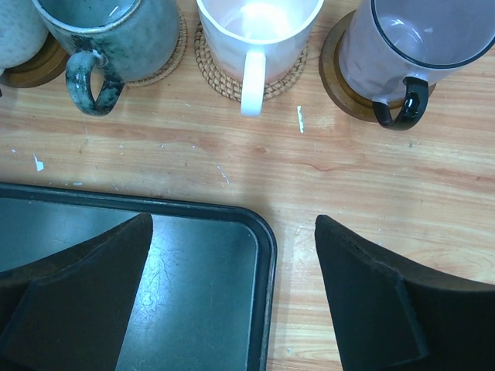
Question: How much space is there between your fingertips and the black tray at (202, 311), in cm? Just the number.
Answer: 16.4

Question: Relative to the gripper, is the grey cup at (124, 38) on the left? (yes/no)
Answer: Yes

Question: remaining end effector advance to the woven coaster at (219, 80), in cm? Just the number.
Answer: 17.5

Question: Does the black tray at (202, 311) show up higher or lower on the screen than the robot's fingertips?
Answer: Lower

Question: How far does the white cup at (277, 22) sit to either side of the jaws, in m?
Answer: right by 0.036

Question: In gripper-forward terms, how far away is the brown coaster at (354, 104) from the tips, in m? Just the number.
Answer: 0.151

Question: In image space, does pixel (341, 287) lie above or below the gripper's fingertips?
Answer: Below

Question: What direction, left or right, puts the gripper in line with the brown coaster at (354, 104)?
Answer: right

